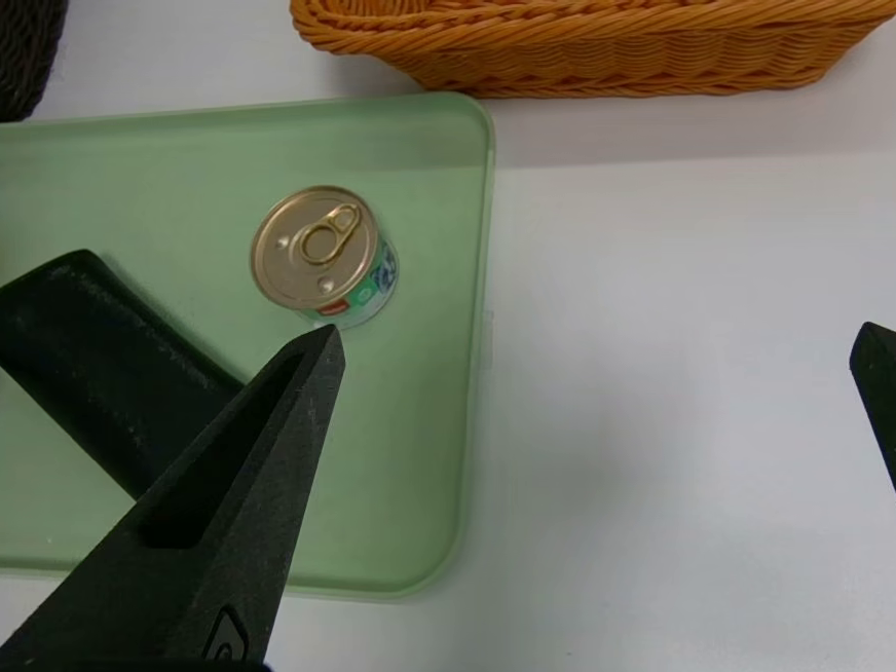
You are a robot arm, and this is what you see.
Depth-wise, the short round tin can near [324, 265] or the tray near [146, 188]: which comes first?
Closer: the short round tin can
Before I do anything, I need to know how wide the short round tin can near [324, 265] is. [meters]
The short round tin can near [324, 265]: about 0.072m.
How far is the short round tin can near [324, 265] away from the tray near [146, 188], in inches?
Close to 6.4in.
